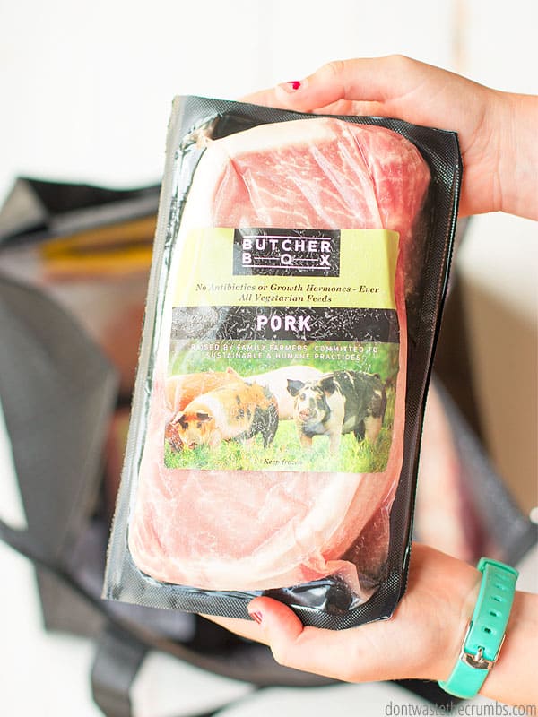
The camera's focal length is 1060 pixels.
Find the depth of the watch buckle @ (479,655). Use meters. Around 0.547 meters
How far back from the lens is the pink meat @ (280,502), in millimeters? Around 513 millimeters
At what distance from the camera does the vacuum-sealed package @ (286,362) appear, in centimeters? Around 50.9 centimeters
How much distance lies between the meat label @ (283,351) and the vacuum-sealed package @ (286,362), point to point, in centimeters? Around 0.5 centimeters
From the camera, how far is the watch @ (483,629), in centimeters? Around 54.6 centimeters
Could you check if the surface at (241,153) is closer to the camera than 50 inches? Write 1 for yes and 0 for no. 1
